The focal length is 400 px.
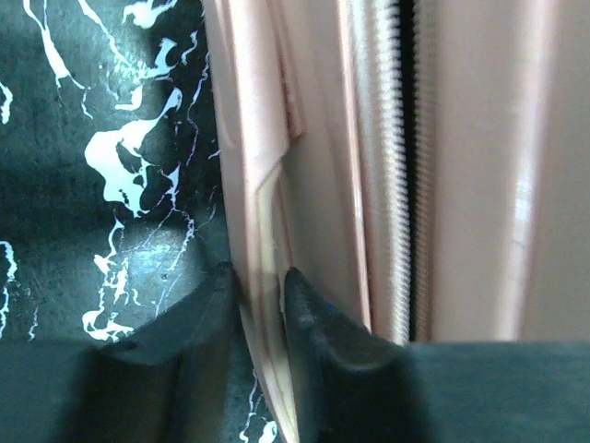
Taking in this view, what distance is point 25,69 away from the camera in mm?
141

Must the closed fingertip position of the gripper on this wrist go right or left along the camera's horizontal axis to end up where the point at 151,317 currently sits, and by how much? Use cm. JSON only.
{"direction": "left", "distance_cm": 5.8}

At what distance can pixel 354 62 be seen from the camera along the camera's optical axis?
0.104m

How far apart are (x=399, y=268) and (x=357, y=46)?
65mm

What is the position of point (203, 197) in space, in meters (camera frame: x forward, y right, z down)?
(0.189, -0.044, -0.011)

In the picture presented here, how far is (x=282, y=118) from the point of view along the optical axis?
0.385 feet

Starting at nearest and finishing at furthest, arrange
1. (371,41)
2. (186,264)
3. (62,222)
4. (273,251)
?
(371,41) → (273,251) → (62,222) → (186,264)

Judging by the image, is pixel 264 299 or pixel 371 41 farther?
pixel 264 299

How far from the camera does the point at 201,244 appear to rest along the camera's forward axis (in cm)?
19.5

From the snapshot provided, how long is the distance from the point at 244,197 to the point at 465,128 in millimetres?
63

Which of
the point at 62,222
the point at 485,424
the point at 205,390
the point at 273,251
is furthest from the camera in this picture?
the point at 62,222

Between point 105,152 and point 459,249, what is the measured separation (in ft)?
0.458

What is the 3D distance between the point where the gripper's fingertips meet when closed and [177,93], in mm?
86

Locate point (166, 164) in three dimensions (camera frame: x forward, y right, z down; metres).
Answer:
(0.176, -0.058, -0.025)

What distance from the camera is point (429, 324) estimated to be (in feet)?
0.444

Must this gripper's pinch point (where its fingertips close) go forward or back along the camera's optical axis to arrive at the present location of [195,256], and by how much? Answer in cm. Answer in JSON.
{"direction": "forward", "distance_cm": 4.7}

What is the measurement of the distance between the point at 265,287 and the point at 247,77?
2.57 inches

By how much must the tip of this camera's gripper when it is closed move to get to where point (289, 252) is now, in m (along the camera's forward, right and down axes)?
(-0.008, 0.011, -0.008)

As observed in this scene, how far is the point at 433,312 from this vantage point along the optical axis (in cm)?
13.3

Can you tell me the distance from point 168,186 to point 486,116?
0.427 ft

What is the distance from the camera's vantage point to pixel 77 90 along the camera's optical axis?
151 millimetres

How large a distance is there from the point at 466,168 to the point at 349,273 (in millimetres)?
45

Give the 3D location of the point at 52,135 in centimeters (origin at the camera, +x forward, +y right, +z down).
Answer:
(15.1, -9.7, -3.4)

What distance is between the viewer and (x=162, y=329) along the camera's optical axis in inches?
3.30

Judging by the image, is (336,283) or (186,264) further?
(186,264)

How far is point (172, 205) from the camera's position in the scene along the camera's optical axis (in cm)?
18.3

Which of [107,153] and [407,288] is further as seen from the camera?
[107,153]
